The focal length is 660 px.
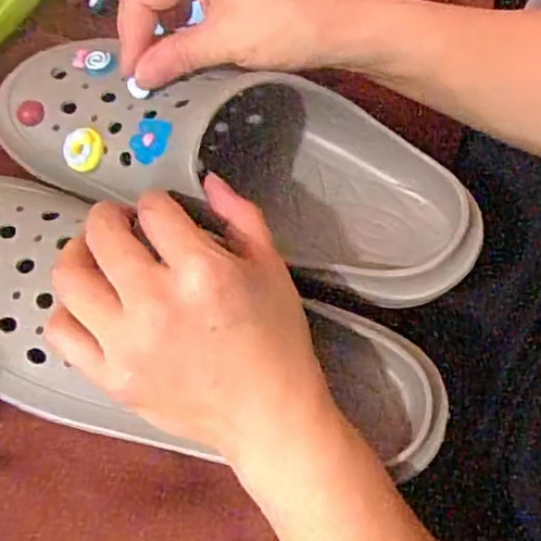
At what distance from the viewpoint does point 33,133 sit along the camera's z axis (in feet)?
1.28

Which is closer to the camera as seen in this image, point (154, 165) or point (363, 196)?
point (154, 165)

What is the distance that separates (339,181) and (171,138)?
108 millimetres

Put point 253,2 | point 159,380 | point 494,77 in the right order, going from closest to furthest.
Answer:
point 159,380 < point 253,2 < point 494,77

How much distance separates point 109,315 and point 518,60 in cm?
25.7

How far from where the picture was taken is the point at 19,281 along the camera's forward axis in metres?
0.35

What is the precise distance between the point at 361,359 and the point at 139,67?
0.20m

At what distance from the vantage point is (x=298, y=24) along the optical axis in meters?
0.33

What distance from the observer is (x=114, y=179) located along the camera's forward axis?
0.37 m

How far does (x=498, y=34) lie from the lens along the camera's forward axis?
0.35 meters

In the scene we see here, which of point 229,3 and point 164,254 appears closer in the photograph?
point 164,254

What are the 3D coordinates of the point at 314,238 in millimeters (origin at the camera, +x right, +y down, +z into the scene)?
(27, -19, 389)

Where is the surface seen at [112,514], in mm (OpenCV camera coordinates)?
(-86, 134, 382)

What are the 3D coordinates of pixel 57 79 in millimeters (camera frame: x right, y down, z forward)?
(-122, -111, 391)

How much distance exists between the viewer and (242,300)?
0.28 m

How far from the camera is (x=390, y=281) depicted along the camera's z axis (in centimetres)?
34.7

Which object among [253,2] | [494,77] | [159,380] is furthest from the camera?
[494,77]

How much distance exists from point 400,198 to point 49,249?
196 millimetres

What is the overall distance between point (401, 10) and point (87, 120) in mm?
183

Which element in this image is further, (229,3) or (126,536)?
(126,536)

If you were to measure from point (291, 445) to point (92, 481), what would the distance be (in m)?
0.15

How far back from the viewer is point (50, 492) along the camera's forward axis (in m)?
0.38

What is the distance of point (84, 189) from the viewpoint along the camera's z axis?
397 millimetres
